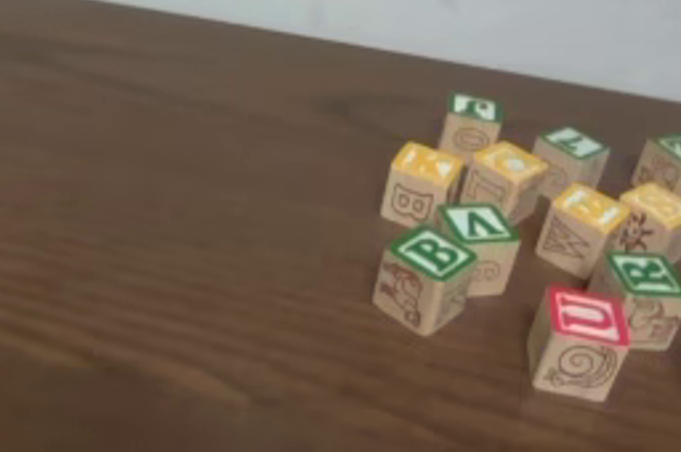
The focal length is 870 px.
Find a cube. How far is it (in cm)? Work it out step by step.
Location: (578, 333)
Opposite edges: (568, 395), (588, 296)
Size in the image = sqrt((588 - 568)**2 + (395 - 296)**2) = 101 px
Actual size ~ 4.0 cm
Depth = focal length * actual size / size in the image = 870 * 4.0 / 101 = 34.5 cm
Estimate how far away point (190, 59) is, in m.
0.568
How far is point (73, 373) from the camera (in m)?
0.325
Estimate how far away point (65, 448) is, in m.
0.295
